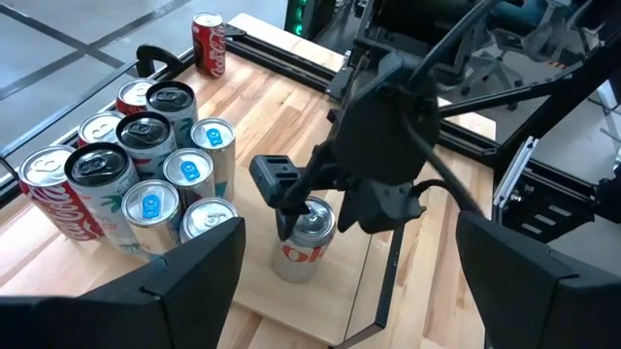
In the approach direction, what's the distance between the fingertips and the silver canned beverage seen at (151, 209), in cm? 18.0
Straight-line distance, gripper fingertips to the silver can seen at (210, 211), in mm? 252
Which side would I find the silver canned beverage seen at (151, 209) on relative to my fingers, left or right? left
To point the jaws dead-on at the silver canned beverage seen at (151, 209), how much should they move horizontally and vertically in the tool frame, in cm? left 16.8 and down 8.0
